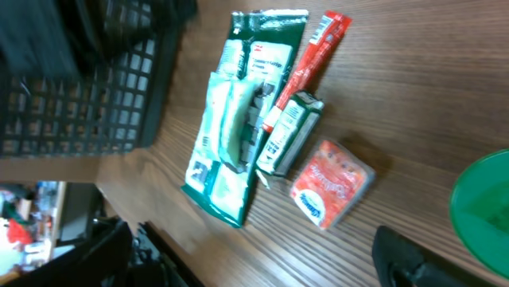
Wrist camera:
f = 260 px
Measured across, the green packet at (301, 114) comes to 3.6 centimetres.
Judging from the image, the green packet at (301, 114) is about 11.1 centimetres long.
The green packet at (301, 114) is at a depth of 27.2 centimetres.
